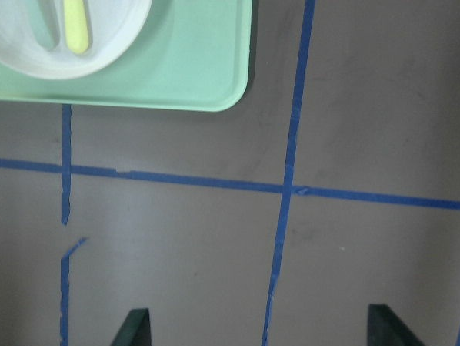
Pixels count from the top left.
**How far past the fingertips, in the pointing direction, is the tray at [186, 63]? Tell me briefly.**
Approximately 0.221 m.

**Exercise: find the lateral displacement from the fingertips to the tray. Tell me briefly.**
Approximately 0.058 m left.

**As viewed from the wrist camera, by how much is the tray above or below the gripper's line? Answer in a sentence.**
I'd say 0.160 m up.

